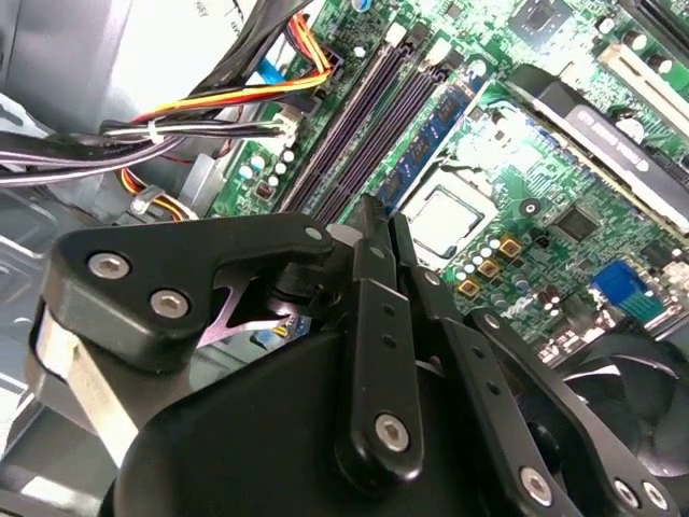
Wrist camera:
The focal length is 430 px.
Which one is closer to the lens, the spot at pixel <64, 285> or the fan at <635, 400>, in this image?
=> The spot at pixel <64, 285>
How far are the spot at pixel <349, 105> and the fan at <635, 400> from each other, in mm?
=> 202mm
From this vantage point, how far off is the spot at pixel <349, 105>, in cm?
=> 22.0cm
